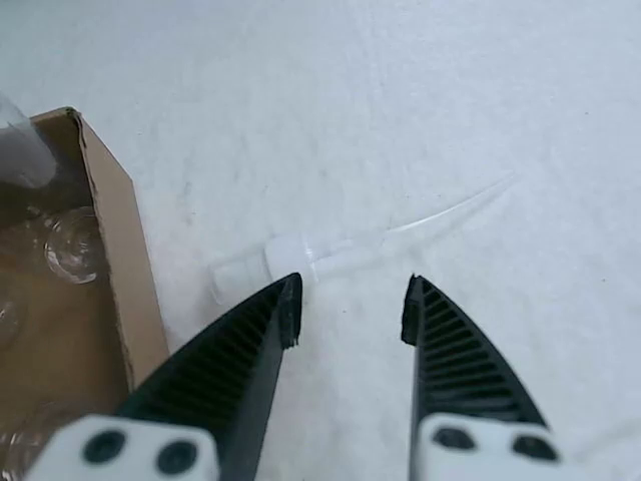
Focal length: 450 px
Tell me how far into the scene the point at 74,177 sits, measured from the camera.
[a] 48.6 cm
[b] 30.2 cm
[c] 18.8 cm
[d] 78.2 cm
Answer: [c] 18.8 cm
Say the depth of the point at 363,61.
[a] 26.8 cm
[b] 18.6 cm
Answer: [a] 26.8 cm
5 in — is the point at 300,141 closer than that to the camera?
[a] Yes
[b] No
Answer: [b] No
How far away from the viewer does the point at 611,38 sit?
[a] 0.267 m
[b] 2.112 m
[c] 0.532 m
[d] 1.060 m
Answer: [a] 0.267 m
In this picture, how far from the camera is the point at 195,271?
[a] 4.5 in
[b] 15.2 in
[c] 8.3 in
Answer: [c] 8.3 in
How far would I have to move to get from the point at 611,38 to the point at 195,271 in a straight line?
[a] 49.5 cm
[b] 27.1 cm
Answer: [b] 27.1 cm
